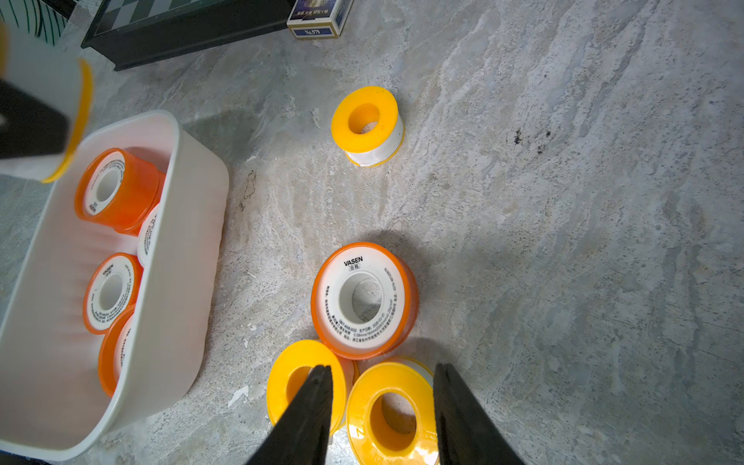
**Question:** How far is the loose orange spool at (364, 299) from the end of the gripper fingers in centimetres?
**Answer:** 9.5 centimeters.

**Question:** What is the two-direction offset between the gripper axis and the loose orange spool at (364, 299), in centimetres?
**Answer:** Left: 1.0 centimeters, down: 3.9 centimeters.

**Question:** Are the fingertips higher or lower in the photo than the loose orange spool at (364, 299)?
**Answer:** Lower.

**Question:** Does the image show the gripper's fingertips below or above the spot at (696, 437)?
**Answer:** Above.

